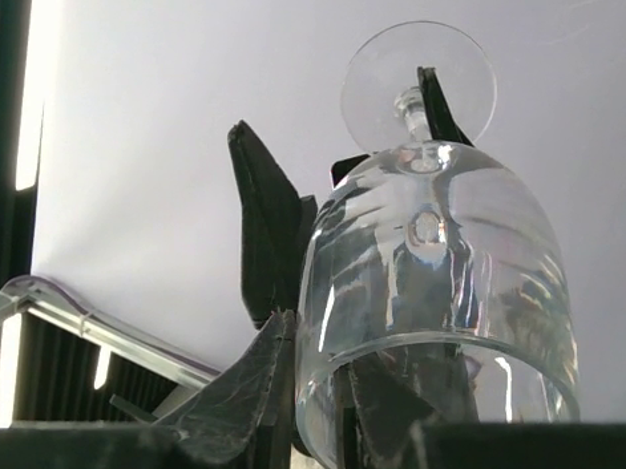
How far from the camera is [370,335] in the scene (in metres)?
0.119

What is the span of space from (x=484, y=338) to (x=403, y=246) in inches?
1.12

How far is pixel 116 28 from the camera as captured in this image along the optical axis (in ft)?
2.161

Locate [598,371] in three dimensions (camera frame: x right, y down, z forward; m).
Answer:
(0.322, 0.154, 0.629)

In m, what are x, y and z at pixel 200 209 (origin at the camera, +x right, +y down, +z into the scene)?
(-0.137, -0.030, 0.708)

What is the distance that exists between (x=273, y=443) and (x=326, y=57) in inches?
22.12

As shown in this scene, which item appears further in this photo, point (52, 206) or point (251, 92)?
point (52, 206)

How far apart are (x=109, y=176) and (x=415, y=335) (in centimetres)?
67.9

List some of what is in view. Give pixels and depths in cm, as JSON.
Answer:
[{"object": "bowl", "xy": [437, 279], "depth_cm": 12.4}]

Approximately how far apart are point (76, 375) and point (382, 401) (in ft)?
12.406

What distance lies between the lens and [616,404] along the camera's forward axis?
0.635m

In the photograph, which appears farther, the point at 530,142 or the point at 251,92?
the point at 251,92

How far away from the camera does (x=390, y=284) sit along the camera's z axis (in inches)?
4.94

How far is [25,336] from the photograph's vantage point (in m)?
2.861

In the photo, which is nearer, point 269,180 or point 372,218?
point 372,218

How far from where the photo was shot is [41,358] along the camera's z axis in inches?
120.49

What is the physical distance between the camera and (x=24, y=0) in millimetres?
2011

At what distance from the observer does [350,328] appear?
123mm
